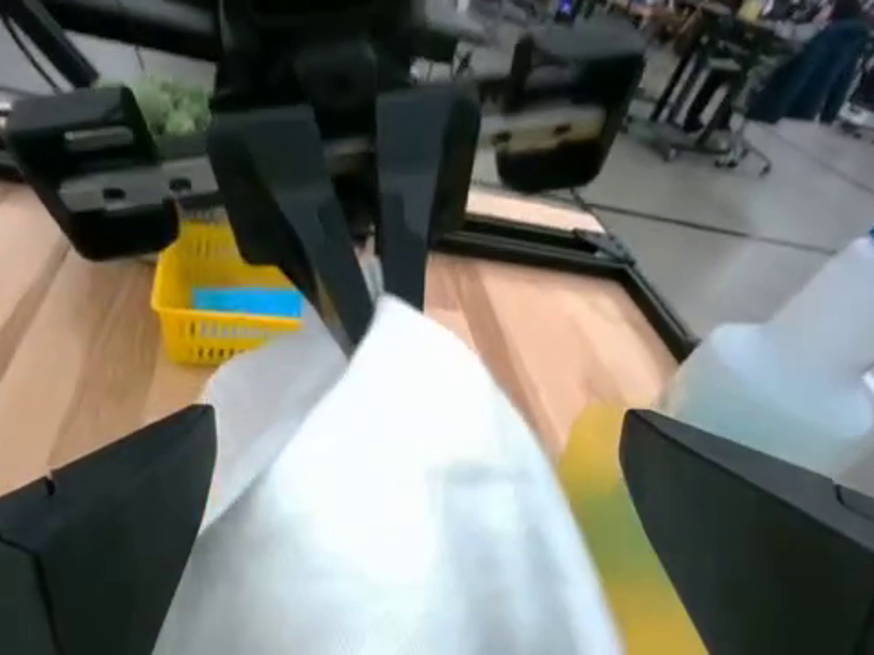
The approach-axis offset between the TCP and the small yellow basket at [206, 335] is 28.1cm.
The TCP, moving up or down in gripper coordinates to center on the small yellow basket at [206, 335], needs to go 8.9cm down.
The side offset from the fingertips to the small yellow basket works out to 12.1cm left.
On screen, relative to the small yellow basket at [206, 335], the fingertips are lower.
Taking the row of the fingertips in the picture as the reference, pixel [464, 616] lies below it.
